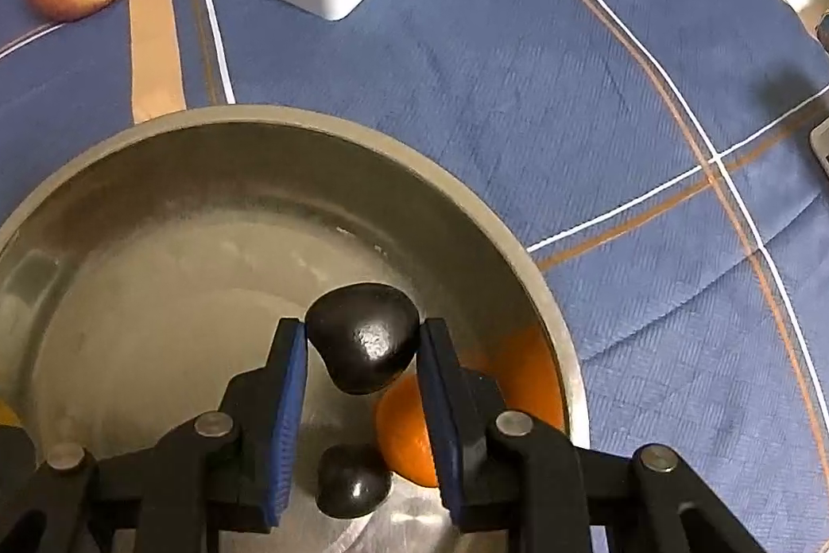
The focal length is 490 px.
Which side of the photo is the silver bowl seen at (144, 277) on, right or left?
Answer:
Left
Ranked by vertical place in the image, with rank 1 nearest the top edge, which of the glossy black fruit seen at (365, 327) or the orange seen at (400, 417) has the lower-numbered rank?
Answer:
The glossy black fruit
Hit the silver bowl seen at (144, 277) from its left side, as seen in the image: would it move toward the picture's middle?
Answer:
Yes
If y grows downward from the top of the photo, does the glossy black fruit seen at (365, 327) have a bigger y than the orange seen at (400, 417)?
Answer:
No
